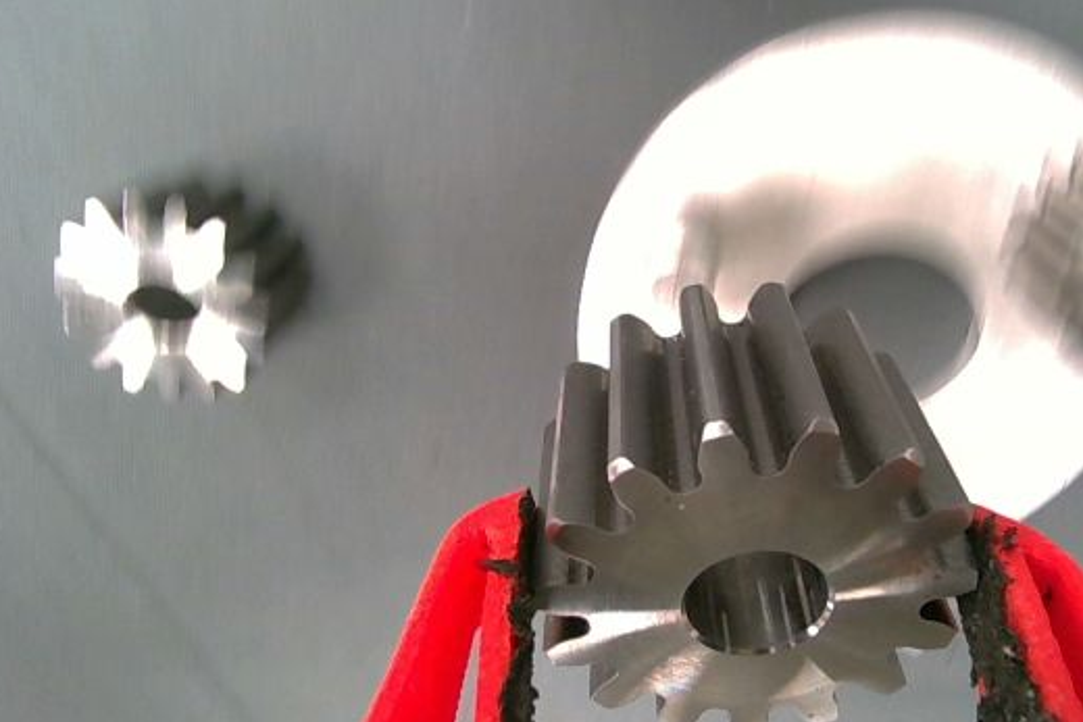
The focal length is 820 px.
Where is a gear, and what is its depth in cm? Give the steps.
Pixel: (757, 504)
Edges: (546, 515), (969, 503)
Apparent size = sqrt((969 - 546)^2 + (515 - 503)^2) = 423 px
True size: about 4.3 cm
Depth = focal length * true size / apparent size = 820 * 4.3 / 423 = 8.3 cm
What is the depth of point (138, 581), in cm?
23.7
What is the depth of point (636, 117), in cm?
17.7
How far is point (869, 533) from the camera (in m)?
0.082
